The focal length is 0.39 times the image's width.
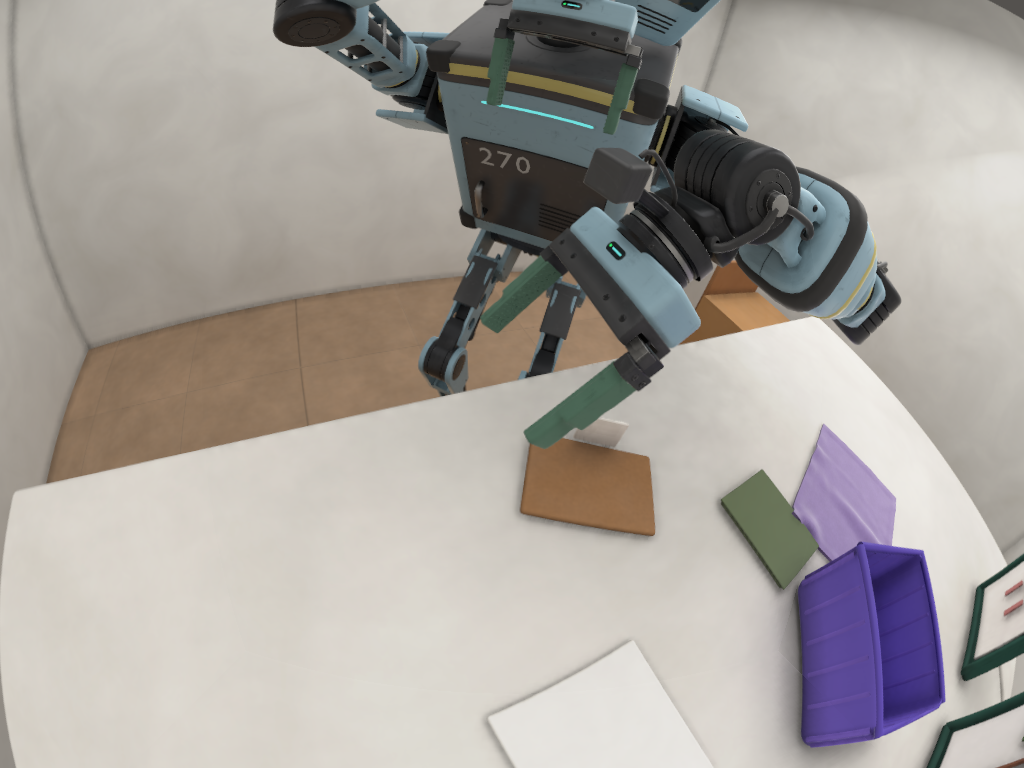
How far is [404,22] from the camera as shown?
3.306ft

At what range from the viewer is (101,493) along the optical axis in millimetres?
241

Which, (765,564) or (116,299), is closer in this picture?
(765,564)

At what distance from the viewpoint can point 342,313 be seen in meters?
1.662

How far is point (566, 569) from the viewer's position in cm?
32.3

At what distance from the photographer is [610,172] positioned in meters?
0.167

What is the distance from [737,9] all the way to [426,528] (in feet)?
9.274

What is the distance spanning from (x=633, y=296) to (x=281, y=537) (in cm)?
33.5

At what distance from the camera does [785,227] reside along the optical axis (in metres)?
0.206

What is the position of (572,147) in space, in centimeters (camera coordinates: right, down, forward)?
(9.1, -35.7, 51.7)

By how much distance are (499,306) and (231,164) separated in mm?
1556

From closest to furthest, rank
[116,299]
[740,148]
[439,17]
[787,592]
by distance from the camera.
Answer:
[740,148] → [787,592] → [439,17] → [116,299]

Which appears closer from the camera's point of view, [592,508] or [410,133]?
[592,508]

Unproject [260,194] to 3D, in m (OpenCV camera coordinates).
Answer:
(-1.027, -0.774, 1.252)

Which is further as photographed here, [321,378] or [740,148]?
[321,378]

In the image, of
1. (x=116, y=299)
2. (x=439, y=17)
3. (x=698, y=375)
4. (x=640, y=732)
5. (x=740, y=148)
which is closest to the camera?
(x=740, y=148)

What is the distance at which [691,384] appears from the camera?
54.8cm

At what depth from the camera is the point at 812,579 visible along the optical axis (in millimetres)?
303

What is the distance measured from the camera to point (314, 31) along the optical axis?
10.59 inches

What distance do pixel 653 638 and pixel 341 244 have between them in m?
1.819

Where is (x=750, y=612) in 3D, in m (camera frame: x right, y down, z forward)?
(0.245, 0.235, 0.306)

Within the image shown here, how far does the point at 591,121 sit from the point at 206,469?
2.069 ft

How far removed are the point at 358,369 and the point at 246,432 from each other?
0.497 metres
